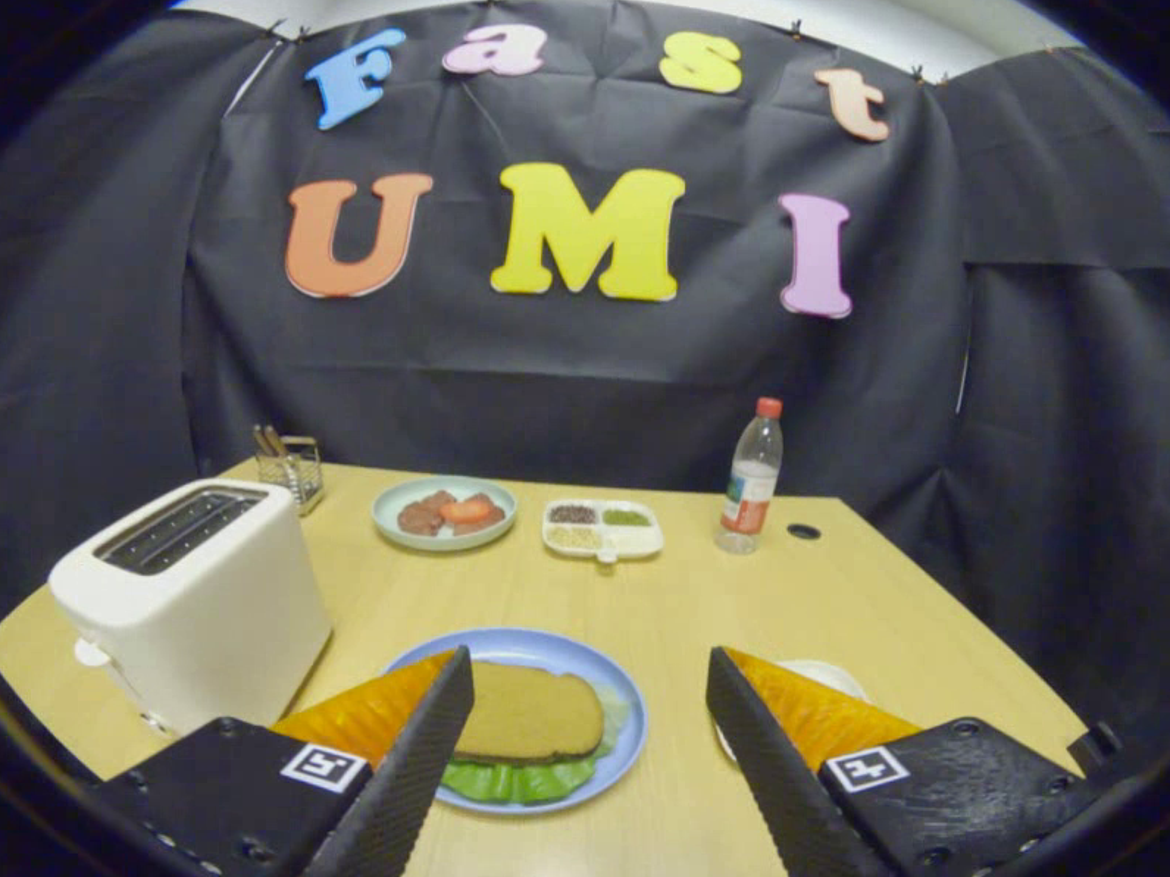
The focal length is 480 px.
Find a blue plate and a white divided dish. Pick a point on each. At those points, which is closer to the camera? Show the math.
Blue plate: pixel (513, 645), depth: about 37.3 cm
White divided dish: pixel (598, 539), depth: about 60.6 cm
Compare the depths: 37.3 < 60.6
Answer: blue plate
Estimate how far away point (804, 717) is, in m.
0.093
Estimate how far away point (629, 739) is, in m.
0.277
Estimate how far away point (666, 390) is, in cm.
92.4
